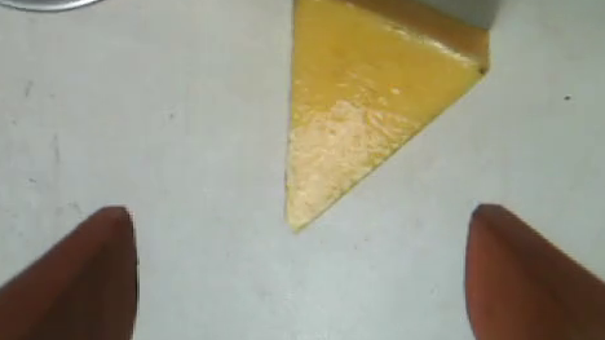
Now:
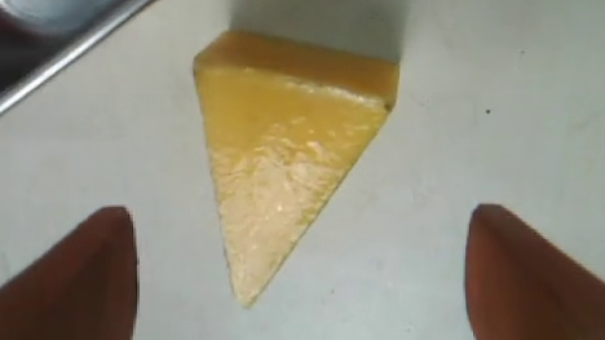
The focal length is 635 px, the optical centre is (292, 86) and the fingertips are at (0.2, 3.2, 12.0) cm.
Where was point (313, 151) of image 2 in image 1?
[395, 98]
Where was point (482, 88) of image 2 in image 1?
[567, 73]
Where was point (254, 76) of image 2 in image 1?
[353, 12]
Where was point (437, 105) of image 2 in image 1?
[520, 80]
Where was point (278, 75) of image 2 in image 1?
[377, 16]
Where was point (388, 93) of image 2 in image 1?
[482, 57]
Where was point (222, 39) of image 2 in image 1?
out of view
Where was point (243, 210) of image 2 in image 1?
[313, 140]
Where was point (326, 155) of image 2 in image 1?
[407, 105]
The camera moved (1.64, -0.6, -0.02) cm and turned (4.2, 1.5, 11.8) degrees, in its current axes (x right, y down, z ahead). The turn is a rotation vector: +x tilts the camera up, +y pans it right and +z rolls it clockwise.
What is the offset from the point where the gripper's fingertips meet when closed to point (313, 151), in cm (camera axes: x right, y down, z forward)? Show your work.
In image 1: (395, 98)
Lens distortion: small
With the camera's turn undone = (395, 98) rotated by (-4.2, -1.5, -11.8) degrees = (383, 125)
Shift in x = 383 - 313 = 70 px
Pixels from centre = 383 - 292 = 91 px
Depth = (focal length * move right - pixels from centre * move ahead) / shift = (635 * 1.64 - 91 * (-0.02)) / 70 = (1041.4 - (-1.82)) / 70 = 1043.22 / 70 = 14.9 cm
Right of the camera = (x - centre x) * depth / focal length = (313 - 292) * 14.9 / 635 = 0.5 cm
Down from the camera = (y - centre y) * depth / focal length = (151 - 86) * 14.9 / 635 = 1.5 cm
From the fingertips = (right, down, depth) - fingertips = (0.5, 1.5, 14.9) - (0.2, 3.2, 12.0) = (0.3, -1.7, 2.9) cm
If I closed now, would that point be between the fingertips? no
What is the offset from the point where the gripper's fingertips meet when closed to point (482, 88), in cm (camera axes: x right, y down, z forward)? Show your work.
In image 1: (567, 73)
Lens distortion: small
With the camera's turn undone = (567, 73) rotated by (-4.2, -1.5, -11.8) degrees = (543, 66)
Shift in x = 543 - 482 = 61 px
Pixels from centre = 543 - 292 = 251 px
Depth = (focal length * move right - pixels from centre * move ahead) / shift = (635 * 1.64 - 251 * (-0.02)) / 61 = (1041.4 - (-5.02)) / 61 = 1046.42 / 61 = 17.2 cm
Right of the camera = (x - centre x) * depth / focal length = (482 - 292) * 17.2 / 635 = 5.1 cm
Down from the camera = (y - centre y) * depth / focal length = (88 - 86) * 17.2 / 635 = 0.1 cm
From the fingertips = (right, down, depth) - fingertips = (5.1, 0.1, 17.2) - (0.2, 3.2, 12.0) = (4.9, -3.1, 5.2) cm
If I closed now, would that point be between the fingertips? no
